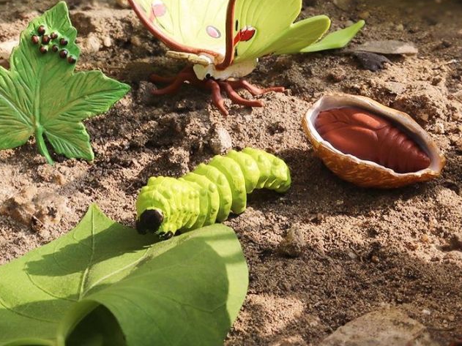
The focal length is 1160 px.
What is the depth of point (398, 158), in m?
0.442
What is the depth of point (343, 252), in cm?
41.6
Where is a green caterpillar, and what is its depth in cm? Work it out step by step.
Location: (208, 192)
Opposite edges: (136, 221), (285, 164)
Apparent size = √((285 - 136)² + (221 - 164)²) = 160 px
Physical size ≈ 5.8 cm
Depth = focal length · physical size / apparent size = 1160 · 5.8 / 160 = 42.0 cm
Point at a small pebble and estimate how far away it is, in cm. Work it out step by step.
Location: (292, 243)
Opposite edges: (286, 256), (299, 225)
Apparent size = √((299 - 286)² + (256 - 225)²) = 34 px
Physical size ≈ 1.2 cm
Depth = focal length · physical size / apparent size = 1160 · 1.2 / 34 = 40.9 cm
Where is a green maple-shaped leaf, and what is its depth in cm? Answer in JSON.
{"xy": [42, 91], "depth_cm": 44.6}
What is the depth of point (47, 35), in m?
0.445
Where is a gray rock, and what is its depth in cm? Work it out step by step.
Location: (381, 331)
Opposite edges: (320, 344), (427, 331)
Apparent size = √((427 - 320)² + (344 - 331)²) = 108 px
Physical size ≈ 3.5 cm
Depth = focal length · physical size / apparent size = 1160 · 3.5 / 108 = 37.6 cm
